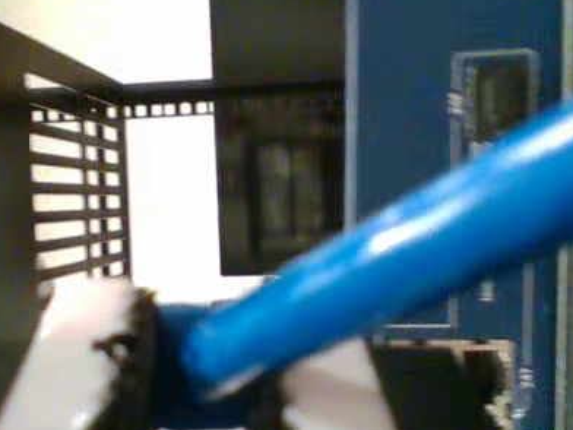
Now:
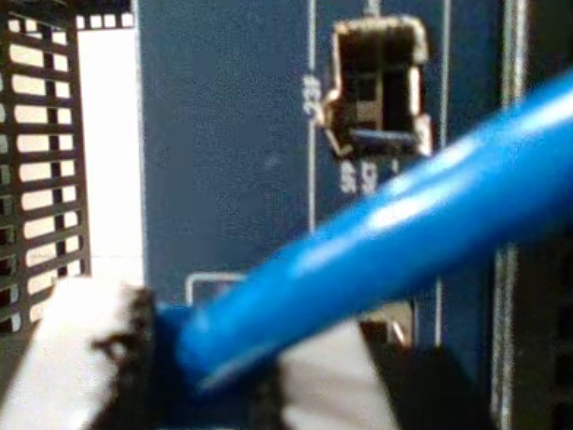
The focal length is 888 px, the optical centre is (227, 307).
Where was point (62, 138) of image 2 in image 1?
[112, 220]
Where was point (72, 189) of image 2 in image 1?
[120, 264]
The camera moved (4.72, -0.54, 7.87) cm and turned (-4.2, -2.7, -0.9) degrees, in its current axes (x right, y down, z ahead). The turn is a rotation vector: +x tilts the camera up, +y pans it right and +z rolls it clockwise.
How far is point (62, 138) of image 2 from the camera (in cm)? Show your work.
Match in image 1: (112, 220)
Lens distortion: small
Corrected for the turn = (112, 220) rotated by (4.2, 2.7, 0.9) degrees = (155, 153)
Disparity in x = 155 − 62 = 93 px
Pixels from centre = 155 − 227 = -72 px
Depth = (focal length × move right − pixels from centre × move ahead) ÷ disparity = (888 × 4.72 − (-72) × 7.87) ÷ 93 = (4191.36 − (-566.64)) ÷ 93 = 4758 ÷ 93 = 51.2 cm
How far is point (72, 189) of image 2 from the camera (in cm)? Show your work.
Match in image 1: (120, 264)
Lens distortion: small
Corrected for the turn = (120, 264) rotated by (4.2, 2.7, 0.9) degrees = (163, 197)
Disparity in x = 163 − 72 = 91 px
Pixels from centre = 163 − 227 = -64 px
Depth = (focal length × move right − pixels from centre × move ahead) ÷ disparity = (888 × 4.72 − (-64) × 7.87) ÷ 91 = (4191.36 − (-503.68)) ÷ 91 = 4695.04 ÷ 91 = 51.6 cm
